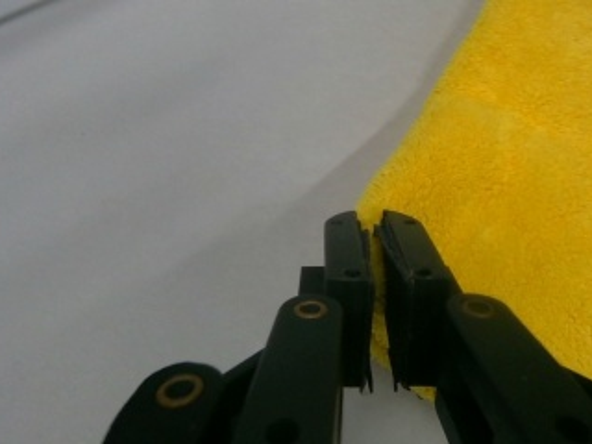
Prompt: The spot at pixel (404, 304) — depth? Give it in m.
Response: 0.078 m

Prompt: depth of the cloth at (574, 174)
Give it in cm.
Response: 14.0 cm

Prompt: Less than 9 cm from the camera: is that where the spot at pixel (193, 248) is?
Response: No

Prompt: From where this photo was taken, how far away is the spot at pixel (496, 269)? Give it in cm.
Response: 12.3 cm

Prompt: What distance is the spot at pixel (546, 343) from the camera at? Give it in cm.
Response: 11.2 cm

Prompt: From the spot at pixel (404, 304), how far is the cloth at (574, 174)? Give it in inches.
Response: 4.3 in

